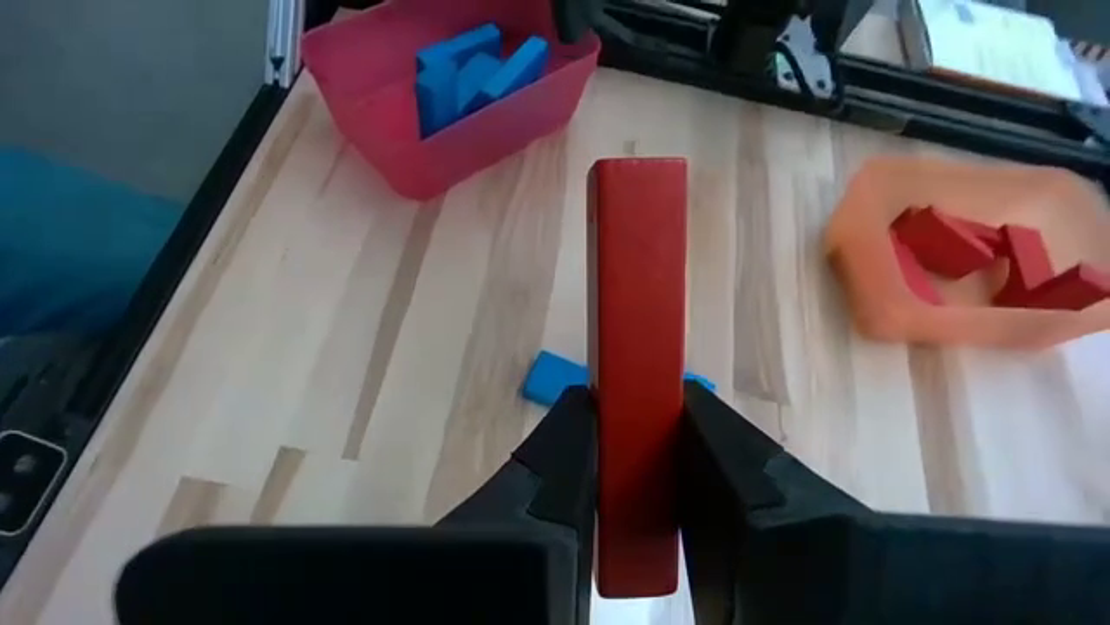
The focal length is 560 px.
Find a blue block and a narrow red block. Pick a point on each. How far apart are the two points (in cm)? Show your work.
Blue block: at (479, 40), depth ≈ 45.3 cm
Narrow red block: at (1024, 243), depth ≈ 43.0 cm
Offset in the image plane ≈ 45.6 cm
Depth offset = 45.3 - 43.0 = 2.3 cm
Total distance = √(offset in the image plane² + depth offset²) = √(45.6² + 2.3²) = 45.7 cm
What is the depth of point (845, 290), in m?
0.426
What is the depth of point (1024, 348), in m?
0.414
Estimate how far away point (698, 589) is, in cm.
8.2
